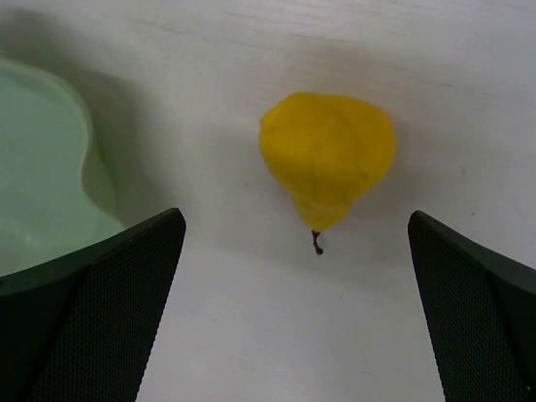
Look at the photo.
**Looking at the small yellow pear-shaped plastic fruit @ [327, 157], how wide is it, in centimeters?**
5.9 cm

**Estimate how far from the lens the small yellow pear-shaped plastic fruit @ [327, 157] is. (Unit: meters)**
0.163 m

